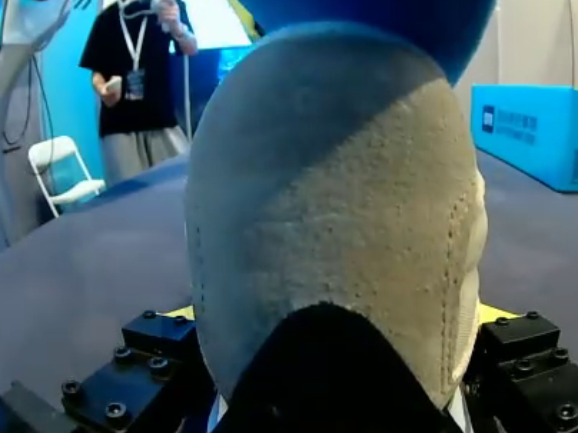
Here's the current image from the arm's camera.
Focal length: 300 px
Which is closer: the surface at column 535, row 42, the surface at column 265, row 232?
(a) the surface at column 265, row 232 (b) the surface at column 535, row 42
(a) the surface at column 265, row 232
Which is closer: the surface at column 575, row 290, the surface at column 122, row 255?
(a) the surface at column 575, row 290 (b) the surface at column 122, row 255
(a) the surface at column 575, row 290
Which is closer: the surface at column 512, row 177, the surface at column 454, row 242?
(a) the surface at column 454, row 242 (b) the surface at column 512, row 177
(a) the surface at column 454, row 242
